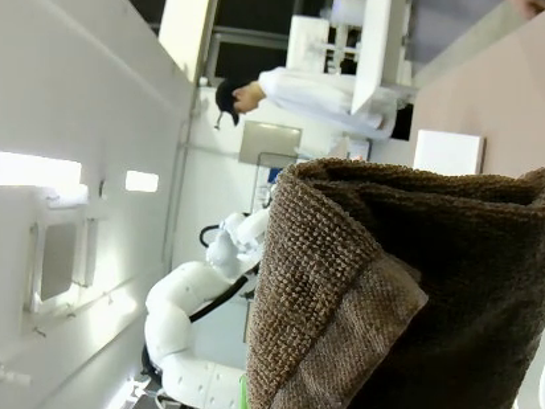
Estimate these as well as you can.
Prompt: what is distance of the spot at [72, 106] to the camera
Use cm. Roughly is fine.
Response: 304 cm

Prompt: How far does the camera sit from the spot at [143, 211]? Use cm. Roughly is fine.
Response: 482 cm

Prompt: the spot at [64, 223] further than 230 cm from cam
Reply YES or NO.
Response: YES

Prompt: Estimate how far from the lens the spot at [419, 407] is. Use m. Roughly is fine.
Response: 0.11 m

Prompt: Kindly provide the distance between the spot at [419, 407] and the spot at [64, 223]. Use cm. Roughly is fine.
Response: 328 cm

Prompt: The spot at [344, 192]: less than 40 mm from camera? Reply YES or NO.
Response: NO

